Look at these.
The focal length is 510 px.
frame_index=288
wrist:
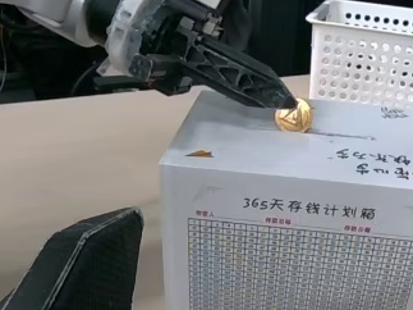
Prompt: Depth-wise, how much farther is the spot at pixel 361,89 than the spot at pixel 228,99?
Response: around 30.7 centimeters

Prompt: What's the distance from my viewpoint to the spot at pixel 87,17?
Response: around 31.9 centimeters

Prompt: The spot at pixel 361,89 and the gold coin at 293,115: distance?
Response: around 38.6 centimeters

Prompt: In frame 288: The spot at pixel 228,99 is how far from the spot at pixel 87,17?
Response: around 10.2 centimeters

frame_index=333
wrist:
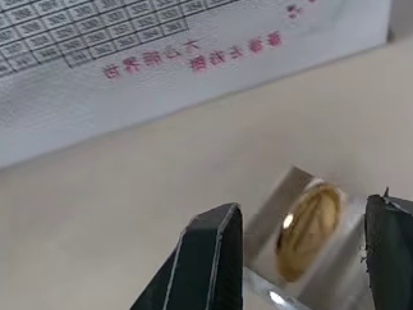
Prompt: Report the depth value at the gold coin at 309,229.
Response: around 12.1 centimeters

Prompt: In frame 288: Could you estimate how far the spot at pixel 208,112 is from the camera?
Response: around 32.5 centimeters

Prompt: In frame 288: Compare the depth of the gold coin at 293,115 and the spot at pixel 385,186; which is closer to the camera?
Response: the spot at pixel 385,186

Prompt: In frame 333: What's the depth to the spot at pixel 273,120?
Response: around 15.2 centimeters

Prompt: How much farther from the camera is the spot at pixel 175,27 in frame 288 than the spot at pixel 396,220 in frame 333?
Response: 22.7 centimeters

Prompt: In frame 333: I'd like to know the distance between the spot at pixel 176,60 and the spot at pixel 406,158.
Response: around 7.1 centimeters

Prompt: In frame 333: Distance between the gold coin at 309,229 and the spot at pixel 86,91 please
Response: around 7.6 centimeters

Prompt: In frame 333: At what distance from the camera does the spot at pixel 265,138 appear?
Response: around 14.9 centimeters

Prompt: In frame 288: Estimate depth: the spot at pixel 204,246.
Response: around 28.2 centimeters

